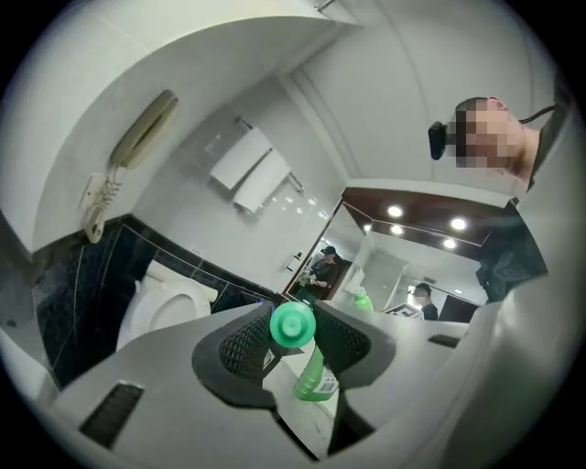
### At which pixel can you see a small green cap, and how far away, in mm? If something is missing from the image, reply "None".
[293, 325], 93mm

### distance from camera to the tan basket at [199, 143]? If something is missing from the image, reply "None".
None

